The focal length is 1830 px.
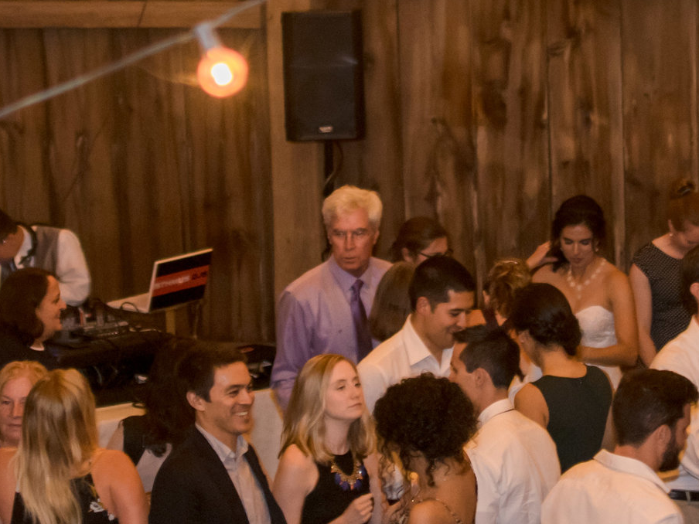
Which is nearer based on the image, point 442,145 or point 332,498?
point 332,498

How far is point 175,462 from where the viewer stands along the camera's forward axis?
411cm

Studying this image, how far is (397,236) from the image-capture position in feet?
21.7

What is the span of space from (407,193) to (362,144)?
0.30 metres

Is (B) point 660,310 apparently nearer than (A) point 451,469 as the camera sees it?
No

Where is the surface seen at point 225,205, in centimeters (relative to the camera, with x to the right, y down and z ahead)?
(-58, -26, 864)

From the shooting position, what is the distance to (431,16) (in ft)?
26.6

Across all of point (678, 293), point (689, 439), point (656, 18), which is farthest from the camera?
point (656, 18)

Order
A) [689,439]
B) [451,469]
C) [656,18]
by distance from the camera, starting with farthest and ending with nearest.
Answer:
[656,18] → [689,439] → [451,469]

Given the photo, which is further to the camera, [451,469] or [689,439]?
[689,439]

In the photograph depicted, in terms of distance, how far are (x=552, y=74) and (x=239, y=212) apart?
1.64m

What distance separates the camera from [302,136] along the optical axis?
26.4 ft

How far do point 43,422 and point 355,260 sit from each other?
6.68 ft

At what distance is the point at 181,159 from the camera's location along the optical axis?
8662 millimetres

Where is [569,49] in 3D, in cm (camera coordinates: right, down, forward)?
(96, -93, 798)

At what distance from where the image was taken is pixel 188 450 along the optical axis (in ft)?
13.5

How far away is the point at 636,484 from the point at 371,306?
2.31 m

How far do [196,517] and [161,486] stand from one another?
0.36ft

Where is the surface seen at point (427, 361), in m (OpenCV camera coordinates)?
(0.22, 0.28, 5.18)

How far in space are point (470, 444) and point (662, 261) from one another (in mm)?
2327

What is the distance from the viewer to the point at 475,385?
175 inches

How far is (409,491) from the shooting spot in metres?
4.13

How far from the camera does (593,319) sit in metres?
6.12
